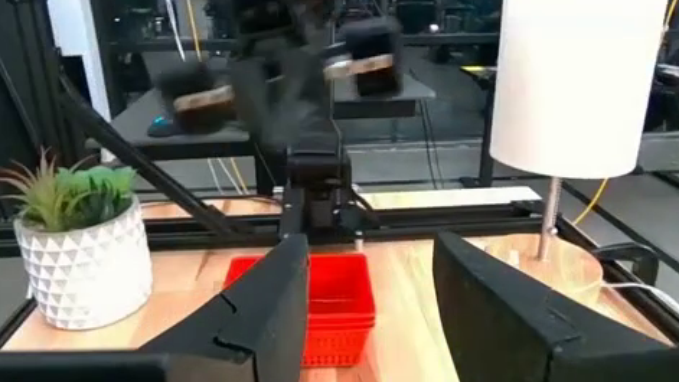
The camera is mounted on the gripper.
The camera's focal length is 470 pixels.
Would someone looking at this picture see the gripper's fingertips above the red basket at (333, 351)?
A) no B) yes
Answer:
B)
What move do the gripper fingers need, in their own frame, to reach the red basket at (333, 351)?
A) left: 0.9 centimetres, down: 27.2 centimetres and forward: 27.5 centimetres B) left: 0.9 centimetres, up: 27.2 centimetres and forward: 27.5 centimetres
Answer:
A)
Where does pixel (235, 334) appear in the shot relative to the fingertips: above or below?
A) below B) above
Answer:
A)
